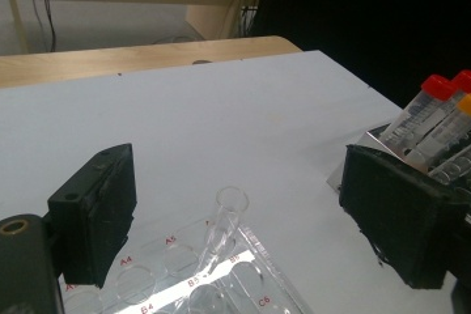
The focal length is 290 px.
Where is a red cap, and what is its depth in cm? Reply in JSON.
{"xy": [437, 87], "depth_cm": 21.3}
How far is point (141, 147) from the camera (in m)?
0.285
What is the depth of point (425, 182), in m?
0.076
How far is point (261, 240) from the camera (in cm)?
24.1
